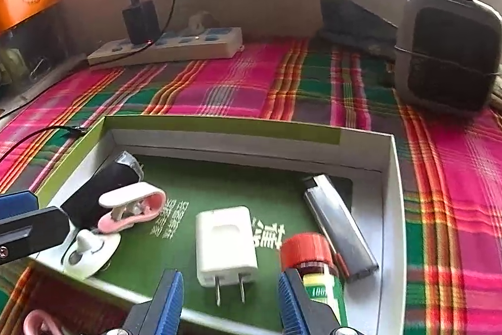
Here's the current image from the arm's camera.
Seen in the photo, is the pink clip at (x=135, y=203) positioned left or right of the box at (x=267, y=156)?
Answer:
left
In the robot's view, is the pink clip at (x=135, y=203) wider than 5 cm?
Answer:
no
